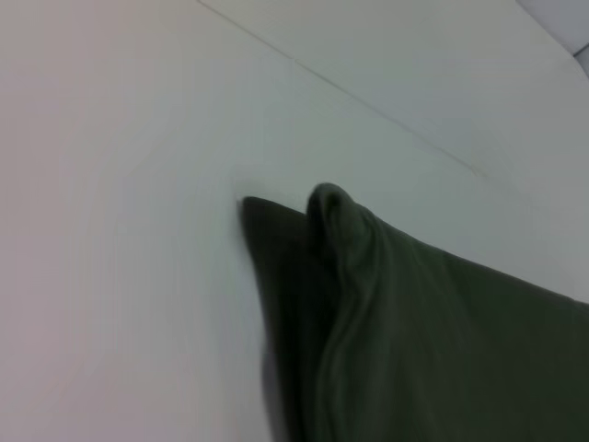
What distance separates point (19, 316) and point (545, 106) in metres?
0.703

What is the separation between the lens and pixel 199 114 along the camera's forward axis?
0.256 m

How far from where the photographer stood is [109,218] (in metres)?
0.193

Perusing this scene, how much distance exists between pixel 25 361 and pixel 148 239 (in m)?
0.061

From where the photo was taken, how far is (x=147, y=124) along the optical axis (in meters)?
0.231

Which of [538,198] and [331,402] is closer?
[331,402]

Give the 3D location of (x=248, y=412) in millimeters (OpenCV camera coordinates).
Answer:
(-13, 63, 189)

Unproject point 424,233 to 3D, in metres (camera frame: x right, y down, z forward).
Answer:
(0.082, 0.005, 0.337)

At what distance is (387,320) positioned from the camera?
255 millimetres

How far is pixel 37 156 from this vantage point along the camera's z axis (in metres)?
0.189

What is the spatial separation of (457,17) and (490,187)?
31.0 cm

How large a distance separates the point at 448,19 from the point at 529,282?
358 millimetres

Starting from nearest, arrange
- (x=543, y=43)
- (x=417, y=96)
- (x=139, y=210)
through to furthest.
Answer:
1. (x=139, y=210)
2. (x=417, y=96)
3. (x=543, y=43)

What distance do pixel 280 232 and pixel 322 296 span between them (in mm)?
33

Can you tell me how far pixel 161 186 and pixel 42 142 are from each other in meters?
0.044

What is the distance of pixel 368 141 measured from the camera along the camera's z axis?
1.157 feet

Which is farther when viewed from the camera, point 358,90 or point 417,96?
point 417,96

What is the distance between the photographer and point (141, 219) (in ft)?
0.663

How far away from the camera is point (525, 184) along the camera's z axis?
1.659 ft

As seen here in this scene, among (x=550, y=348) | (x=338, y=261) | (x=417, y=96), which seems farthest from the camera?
(x=417, y=96)

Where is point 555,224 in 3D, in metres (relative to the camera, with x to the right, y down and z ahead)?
(0.236, -0.001, 0.501)

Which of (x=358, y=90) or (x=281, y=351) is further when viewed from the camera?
(x=358, y=90)

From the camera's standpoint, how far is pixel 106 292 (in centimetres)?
17.8
